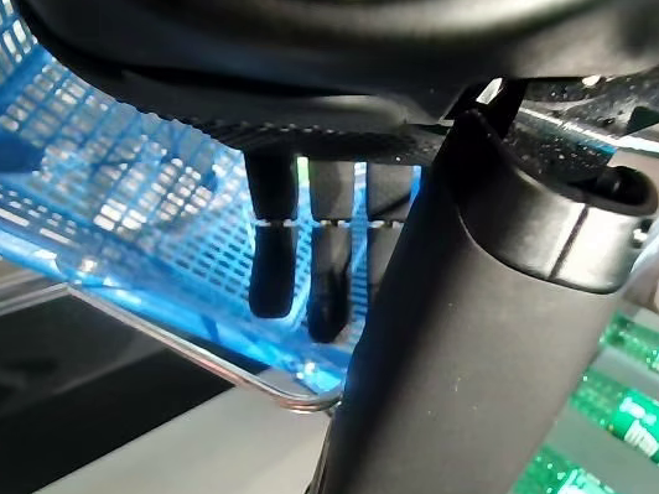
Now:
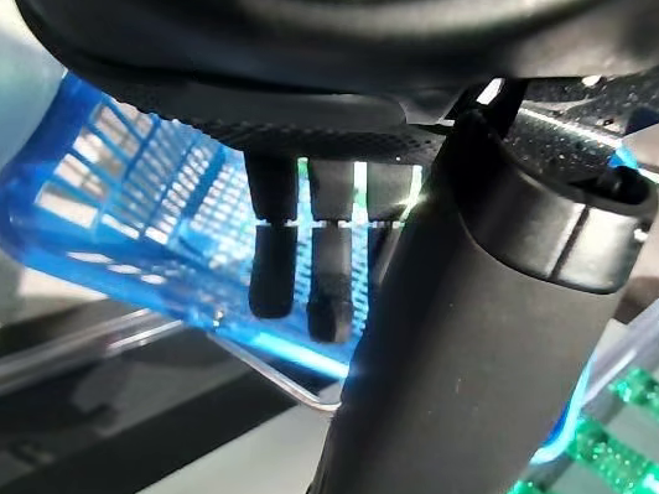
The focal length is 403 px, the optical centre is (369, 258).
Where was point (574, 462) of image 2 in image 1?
hidden
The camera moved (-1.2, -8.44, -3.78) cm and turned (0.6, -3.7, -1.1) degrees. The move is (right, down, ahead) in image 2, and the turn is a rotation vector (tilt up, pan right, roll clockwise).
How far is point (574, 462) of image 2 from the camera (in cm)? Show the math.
Match in image 1: hidden, so can't triangulate
Depth by eye ≈ 54.1 cm
